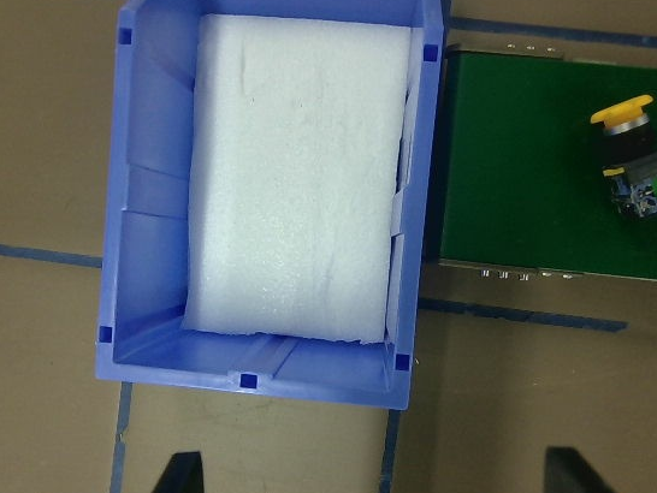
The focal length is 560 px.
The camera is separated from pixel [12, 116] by 20 inches.
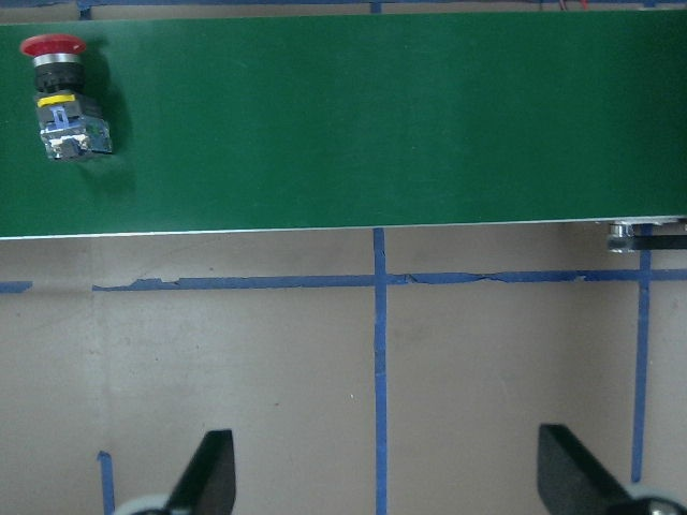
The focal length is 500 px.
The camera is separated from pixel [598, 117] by 14 inches.
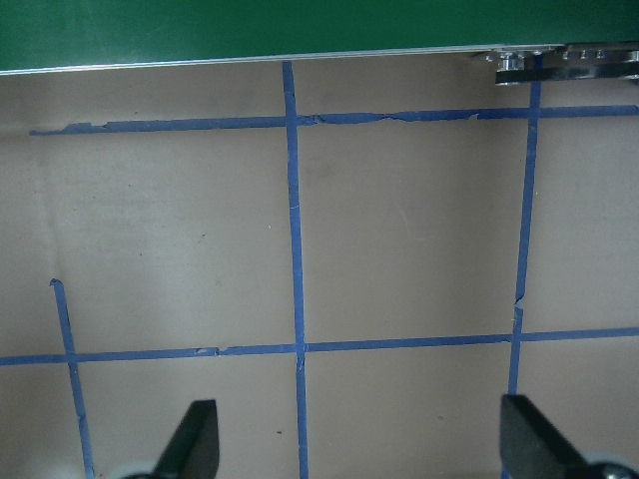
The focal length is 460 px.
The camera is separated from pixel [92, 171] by 18 inches.
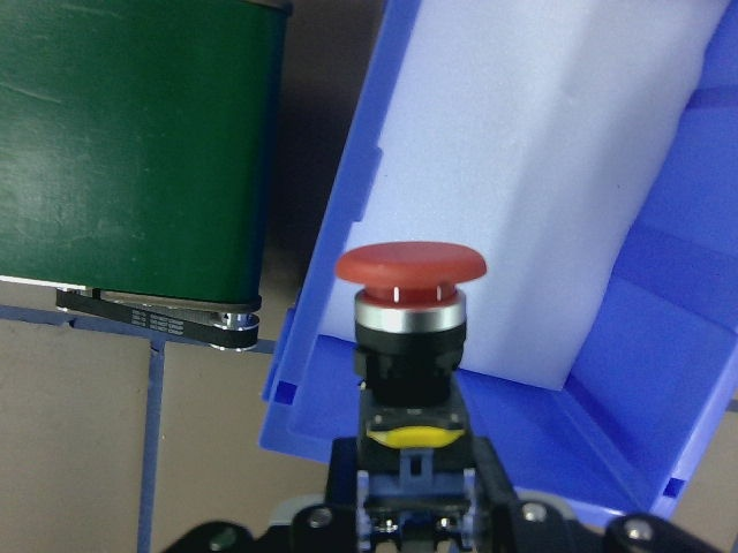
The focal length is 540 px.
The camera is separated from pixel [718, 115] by 11 inches.
